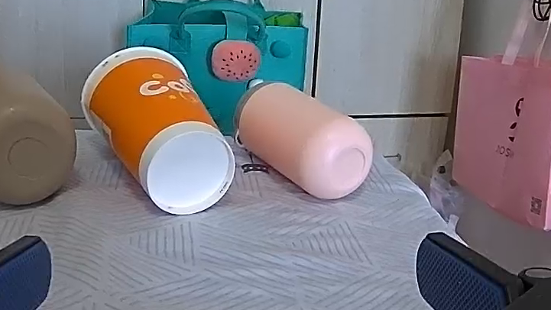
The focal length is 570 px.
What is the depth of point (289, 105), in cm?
41.6
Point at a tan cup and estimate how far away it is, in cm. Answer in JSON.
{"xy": [13, 135], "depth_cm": 32.7}
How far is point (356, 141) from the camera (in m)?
0.377
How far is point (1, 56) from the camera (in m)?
1.057
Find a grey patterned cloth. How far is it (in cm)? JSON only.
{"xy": [225, 252], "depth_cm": 31.6}
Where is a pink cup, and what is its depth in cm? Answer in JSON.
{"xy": [306, 139], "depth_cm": 38.0}
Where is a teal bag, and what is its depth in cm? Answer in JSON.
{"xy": [218, 46], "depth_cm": 90.0}
